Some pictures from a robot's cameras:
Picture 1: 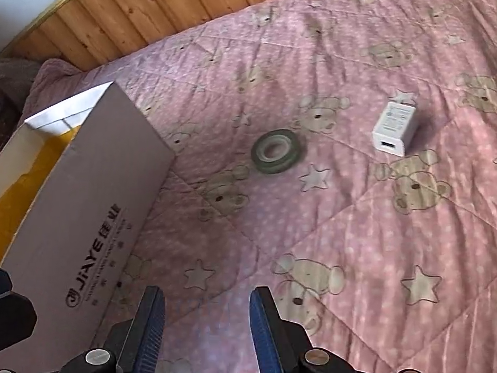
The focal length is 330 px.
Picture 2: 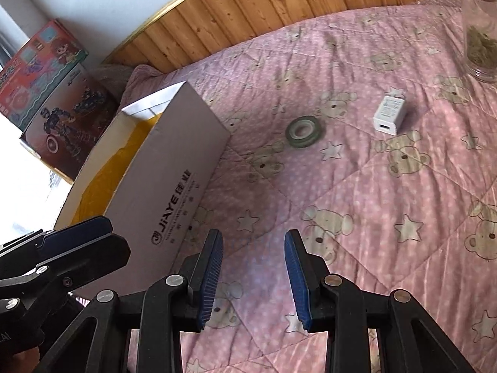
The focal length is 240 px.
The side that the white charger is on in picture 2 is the right.
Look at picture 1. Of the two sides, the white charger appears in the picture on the right.
